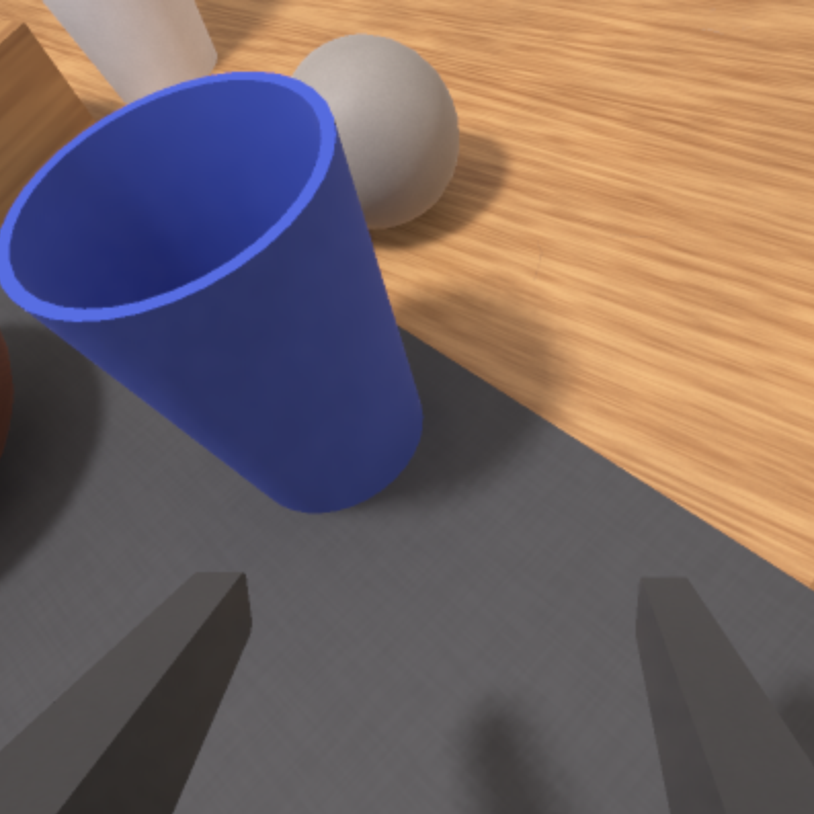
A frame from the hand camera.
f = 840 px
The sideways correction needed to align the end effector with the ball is 2.5cm left.
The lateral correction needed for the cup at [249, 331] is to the left.
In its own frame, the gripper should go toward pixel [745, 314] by 7.5cm right and 1.9cm up.
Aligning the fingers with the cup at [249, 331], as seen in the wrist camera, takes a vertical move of 3.1cm up.
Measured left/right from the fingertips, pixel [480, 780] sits 0.4cm right.
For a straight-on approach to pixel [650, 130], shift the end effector 5.7cm right and 6.6cm up.
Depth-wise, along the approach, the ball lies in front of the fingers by 15.3cm.
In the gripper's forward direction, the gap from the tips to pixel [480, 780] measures 2.7cm.
